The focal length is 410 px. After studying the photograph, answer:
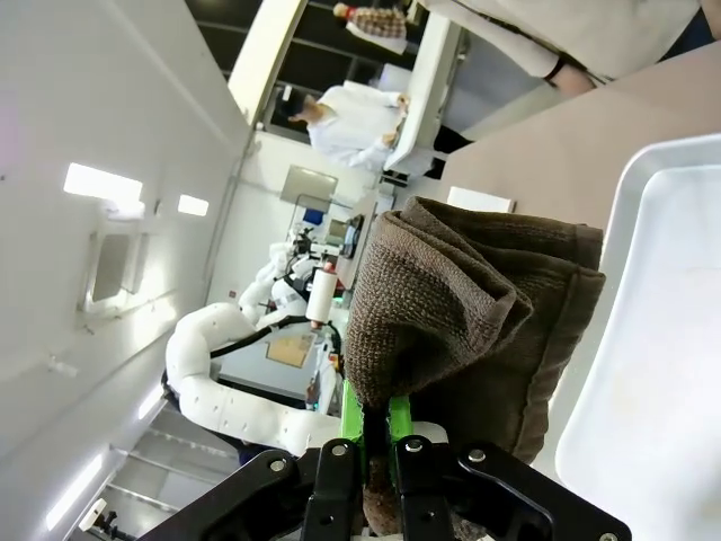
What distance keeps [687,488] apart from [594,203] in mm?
335

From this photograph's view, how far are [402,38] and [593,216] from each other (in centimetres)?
458.4

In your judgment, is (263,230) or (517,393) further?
(263,230)

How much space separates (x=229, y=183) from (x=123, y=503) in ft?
13.632

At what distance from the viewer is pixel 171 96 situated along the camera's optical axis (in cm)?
289.4

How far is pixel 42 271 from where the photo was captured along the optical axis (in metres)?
1.849

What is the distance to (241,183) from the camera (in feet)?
18.604

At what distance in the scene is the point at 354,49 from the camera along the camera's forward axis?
17.954 ft

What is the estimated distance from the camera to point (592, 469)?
1.035 feet

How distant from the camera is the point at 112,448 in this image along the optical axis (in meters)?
3.122

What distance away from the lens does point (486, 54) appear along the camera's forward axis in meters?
3.400

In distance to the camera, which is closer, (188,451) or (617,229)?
(617,229)

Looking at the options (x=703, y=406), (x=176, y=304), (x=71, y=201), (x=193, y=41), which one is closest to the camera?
(x=703, y=406)

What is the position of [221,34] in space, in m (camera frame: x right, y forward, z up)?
(-1.932, 4.802, 3.381)

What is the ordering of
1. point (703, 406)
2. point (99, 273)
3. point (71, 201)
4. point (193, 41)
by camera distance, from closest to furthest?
1. point (703, 406)
2. point (71, 201)
3. point (99, 273)
4. point (193, 41)

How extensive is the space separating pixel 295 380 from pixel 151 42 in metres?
4.380

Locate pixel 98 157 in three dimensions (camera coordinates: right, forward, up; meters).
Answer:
(-1.655, 2.161, 0.764)

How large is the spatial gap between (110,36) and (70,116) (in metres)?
0.540

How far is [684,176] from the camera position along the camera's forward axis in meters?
0.288

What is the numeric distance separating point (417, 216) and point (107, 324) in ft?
11.093

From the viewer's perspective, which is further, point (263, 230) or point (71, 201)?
point (263, 230)

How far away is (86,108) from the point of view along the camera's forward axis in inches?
72.66

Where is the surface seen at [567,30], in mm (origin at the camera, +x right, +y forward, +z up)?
(252, 395, 302)
